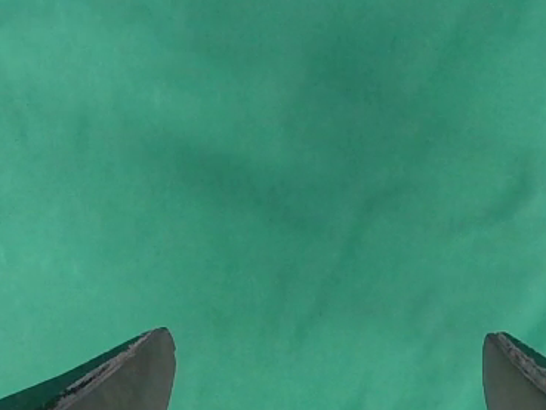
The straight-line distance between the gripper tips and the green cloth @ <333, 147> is 3.8 inches.
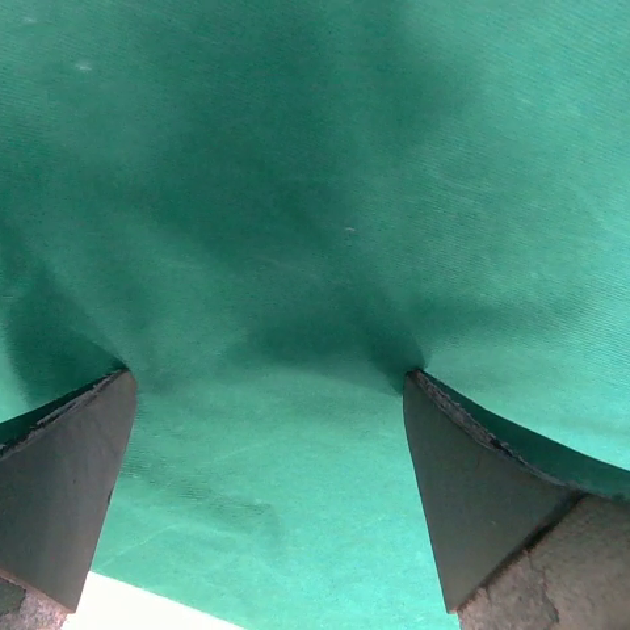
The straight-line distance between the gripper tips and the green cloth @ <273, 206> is 2.2 inches.
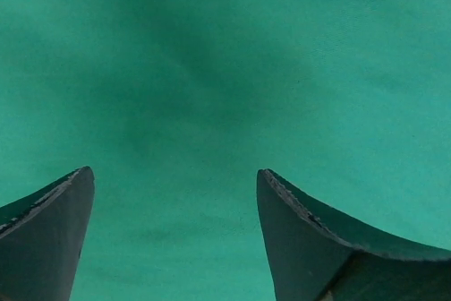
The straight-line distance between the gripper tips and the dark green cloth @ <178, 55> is 2.3 inches.
